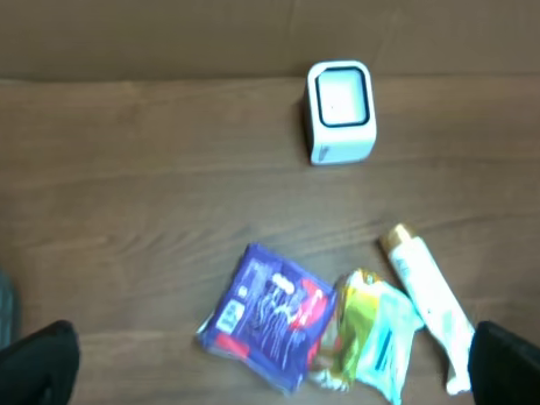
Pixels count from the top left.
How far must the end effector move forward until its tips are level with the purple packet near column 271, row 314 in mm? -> 256 mm
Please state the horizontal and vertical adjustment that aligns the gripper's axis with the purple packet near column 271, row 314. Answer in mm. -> right: 4 mm; down: 220 mm
